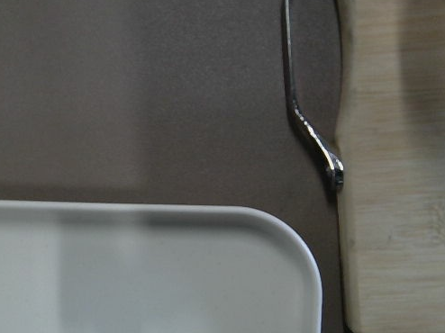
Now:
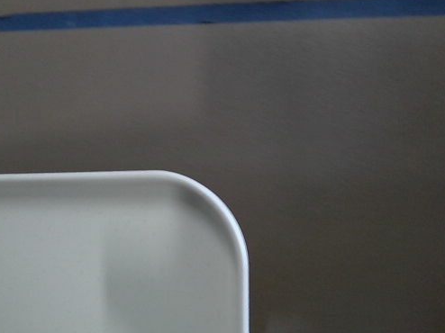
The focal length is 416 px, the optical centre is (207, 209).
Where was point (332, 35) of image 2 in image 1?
out of view
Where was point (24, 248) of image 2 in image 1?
out of view
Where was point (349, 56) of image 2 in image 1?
out of view
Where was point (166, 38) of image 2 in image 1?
out of view
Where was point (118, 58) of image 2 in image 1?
out of view
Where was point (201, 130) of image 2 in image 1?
out of view
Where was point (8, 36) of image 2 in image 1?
out of view
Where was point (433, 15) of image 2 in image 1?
out of view
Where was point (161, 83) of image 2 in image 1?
out of view
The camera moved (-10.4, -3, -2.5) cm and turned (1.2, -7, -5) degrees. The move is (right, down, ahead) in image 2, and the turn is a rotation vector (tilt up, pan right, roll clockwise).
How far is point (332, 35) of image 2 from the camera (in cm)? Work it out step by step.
In image 1: out of view, so can't triangulate
Depth by eye ≈ 21.4 cm
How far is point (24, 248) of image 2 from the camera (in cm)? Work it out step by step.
In image 1: out of view, so can't triangulate
Depth by eye ≈ 20.7 cm
